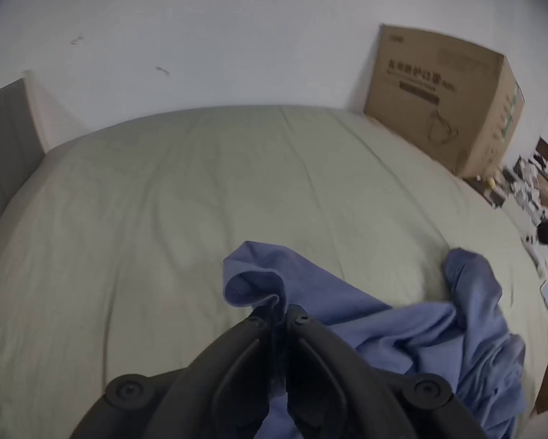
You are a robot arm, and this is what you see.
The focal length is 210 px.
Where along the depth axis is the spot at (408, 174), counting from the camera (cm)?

44.5 centimeters

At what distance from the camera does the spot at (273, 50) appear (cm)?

62.2 centimeters

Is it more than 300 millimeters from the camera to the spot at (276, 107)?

Yep

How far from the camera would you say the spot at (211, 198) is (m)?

0.305 meters

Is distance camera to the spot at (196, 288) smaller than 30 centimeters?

Yep

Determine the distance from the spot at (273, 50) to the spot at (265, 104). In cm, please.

23.2 centimeters

